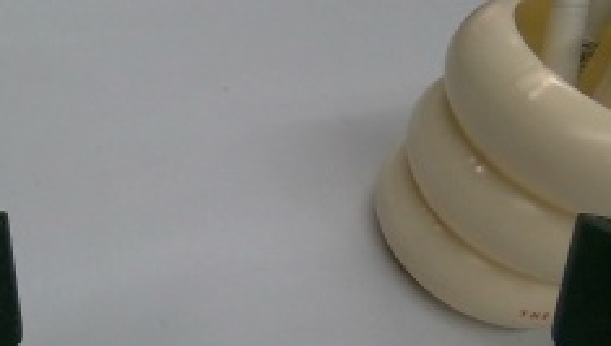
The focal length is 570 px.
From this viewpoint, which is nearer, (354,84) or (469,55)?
(469,55)

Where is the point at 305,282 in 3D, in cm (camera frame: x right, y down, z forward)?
(0.0, 4.3, 22.2)

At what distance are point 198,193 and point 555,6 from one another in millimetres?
154

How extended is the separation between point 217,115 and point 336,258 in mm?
95

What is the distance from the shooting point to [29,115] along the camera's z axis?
0.796ft

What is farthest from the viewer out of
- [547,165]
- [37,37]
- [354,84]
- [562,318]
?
[354,84]

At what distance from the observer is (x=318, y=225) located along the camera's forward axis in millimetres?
246

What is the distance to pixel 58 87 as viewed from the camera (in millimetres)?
261

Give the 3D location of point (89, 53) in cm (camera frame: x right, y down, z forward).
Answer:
(-11.0, -6.1, 28.4)

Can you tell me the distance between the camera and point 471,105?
0.192 meters

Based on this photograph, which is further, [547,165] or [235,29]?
[235,29]

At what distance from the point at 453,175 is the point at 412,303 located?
5.9cm

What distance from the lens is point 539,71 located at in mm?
181

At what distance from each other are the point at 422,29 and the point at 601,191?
0.242m

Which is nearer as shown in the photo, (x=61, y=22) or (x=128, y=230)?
(x=128, y=230)

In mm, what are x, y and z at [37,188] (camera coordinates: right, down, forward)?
(-107, 6, 216)

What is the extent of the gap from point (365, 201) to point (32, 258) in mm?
145

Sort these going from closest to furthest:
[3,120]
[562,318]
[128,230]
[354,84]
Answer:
[562,318] → [128,230] → [3,120] → [354,84]

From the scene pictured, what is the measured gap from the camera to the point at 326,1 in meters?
0.387

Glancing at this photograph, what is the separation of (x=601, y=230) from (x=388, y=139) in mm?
214

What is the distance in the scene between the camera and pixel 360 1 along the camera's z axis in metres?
0.399

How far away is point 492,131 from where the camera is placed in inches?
7.32

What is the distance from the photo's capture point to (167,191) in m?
0.235
